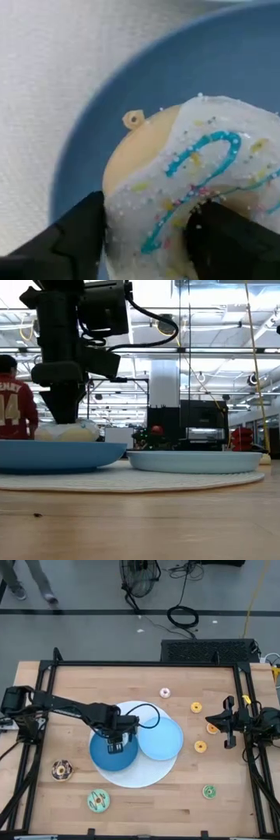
Move the end effector until it points at the white-iced donut at (221, 181) — how far in each direction, sideways and vertical?
Answer:
Along its own axes, the gripper should go toward the white-iced donut at (221, 181) by 22 millimeters to the right and 19 millimeters up.
